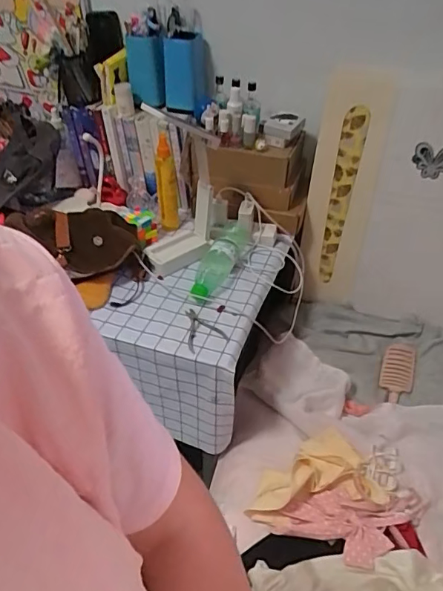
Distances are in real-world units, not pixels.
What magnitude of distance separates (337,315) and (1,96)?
1.020m

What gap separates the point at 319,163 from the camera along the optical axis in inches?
43.46

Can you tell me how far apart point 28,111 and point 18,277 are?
3.914ft

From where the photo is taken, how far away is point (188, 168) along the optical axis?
107.3 centimetres

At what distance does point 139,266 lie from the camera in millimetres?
971

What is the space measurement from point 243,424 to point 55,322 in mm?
862

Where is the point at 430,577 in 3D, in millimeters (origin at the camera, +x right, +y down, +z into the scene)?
(328, 441, 737)

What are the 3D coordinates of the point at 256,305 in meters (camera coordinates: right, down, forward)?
(0.067, 0.020, 0.925)

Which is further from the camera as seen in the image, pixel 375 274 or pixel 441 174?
pixel 375 274

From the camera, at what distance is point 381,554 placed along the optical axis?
0.779m

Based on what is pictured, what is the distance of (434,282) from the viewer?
50.29 inches

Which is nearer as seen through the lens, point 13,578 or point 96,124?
point 13,578

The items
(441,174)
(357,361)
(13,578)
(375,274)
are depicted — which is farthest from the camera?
(375,274)

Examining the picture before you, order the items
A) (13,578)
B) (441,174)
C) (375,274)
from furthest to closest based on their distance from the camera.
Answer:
(375,274) → (441,174) → (13,578)

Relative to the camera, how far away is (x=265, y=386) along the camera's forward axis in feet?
3.349

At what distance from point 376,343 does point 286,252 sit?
12.63 inches

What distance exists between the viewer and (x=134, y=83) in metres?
1.092

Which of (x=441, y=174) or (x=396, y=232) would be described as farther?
(x=396, y=232)

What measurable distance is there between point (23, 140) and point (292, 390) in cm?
83.9

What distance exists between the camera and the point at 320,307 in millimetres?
1198

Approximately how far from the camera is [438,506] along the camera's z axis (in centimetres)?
86.5

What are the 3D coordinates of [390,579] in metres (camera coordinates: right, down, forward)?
(0.266, 0.447, 0.740)

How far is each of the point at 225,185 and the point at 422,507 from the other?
2.462ft
